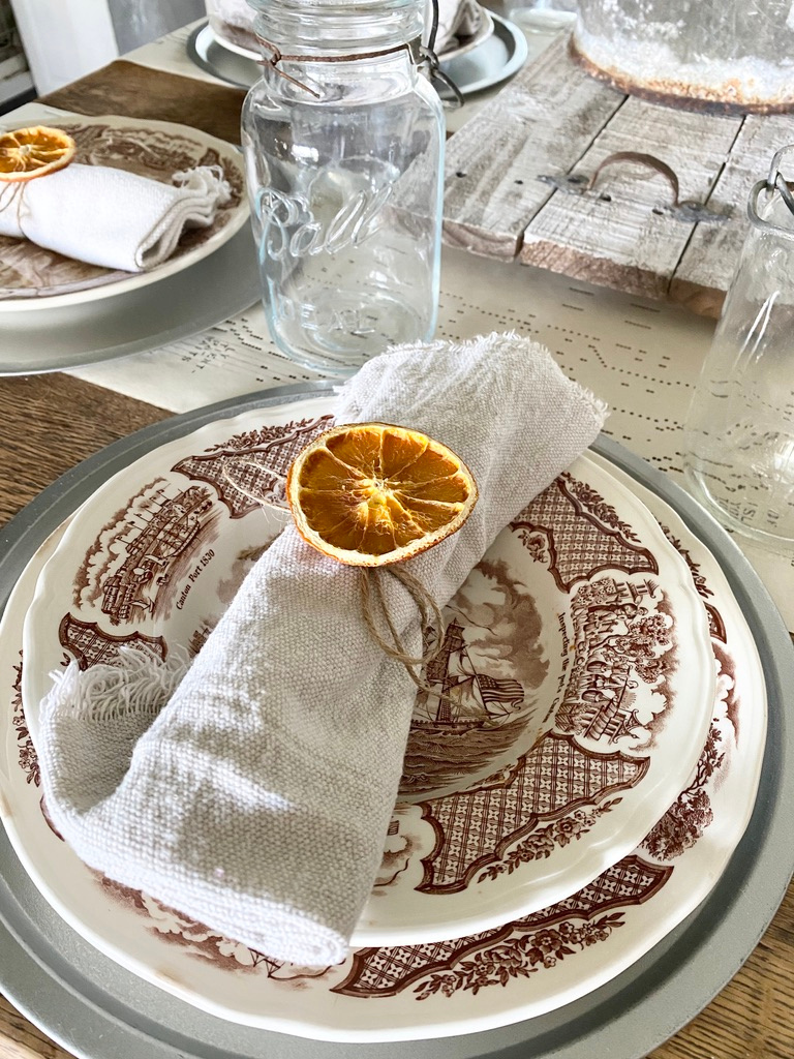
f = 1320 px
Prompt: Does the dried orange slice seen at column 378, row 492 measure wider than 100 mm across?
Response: No

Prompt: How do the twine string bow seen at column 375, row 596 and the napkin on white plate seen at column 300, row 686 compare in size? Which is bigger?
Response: The napkin on white plate

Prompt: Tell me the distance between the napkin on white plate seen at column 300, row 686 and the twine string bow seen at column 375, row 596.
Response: 46 mm

